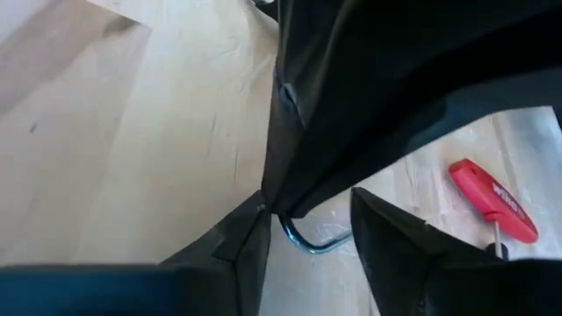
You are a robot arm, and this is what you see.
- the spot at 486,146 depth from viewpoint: 0.21 m
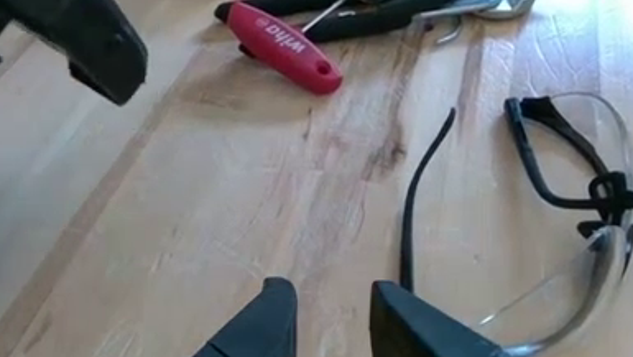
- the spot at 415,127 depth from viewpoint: 0.28 m
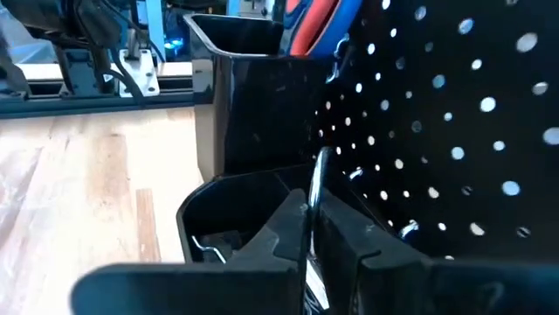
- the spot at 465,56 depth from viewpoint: 0.13 m
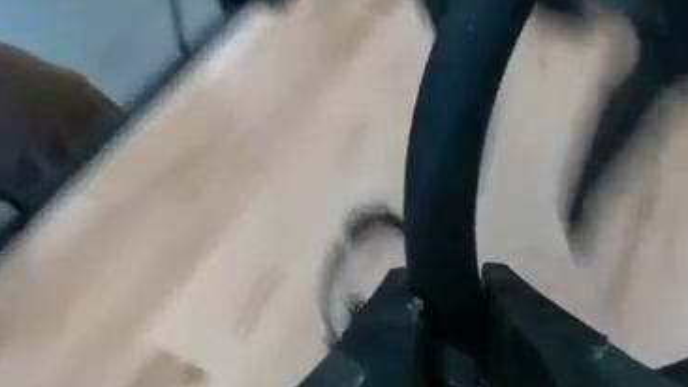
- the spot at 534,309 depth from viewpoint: 0.08 m
